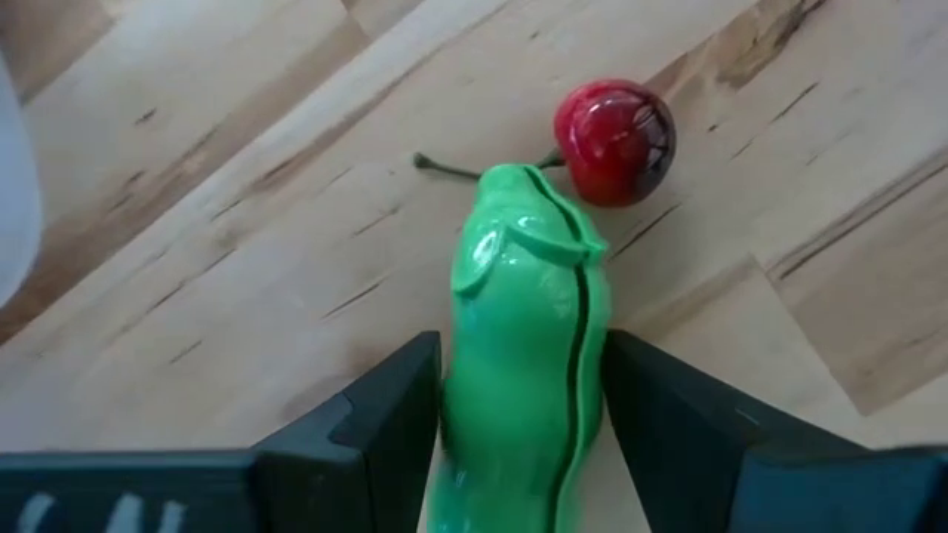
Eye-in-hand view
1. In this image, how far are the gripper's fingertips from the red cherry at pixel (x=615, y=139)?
0.049 m
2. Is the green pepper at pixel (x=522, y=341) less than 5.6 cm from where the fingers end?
yes
